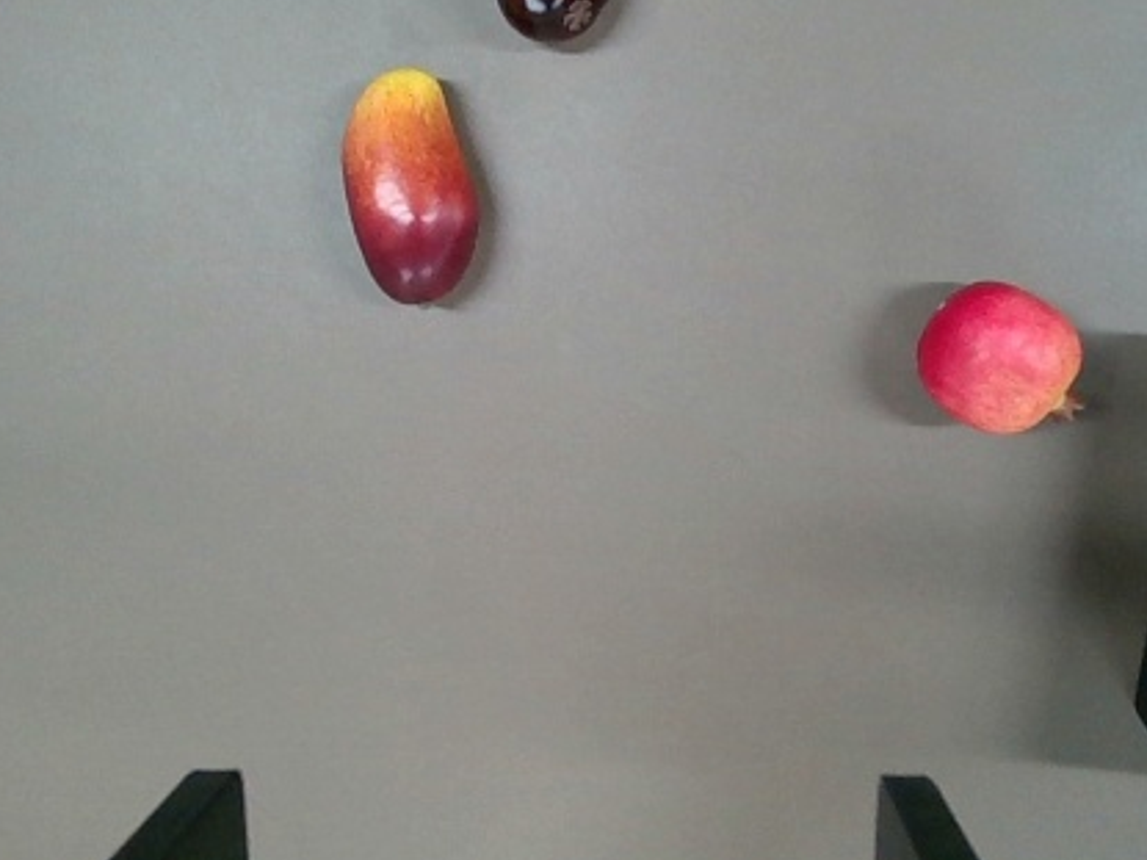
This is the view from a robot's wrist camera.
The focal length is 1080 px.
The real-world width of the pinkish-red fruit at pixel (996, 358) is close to 3 inches.
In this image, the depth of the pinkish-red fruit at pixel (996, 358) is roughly 21 inches.
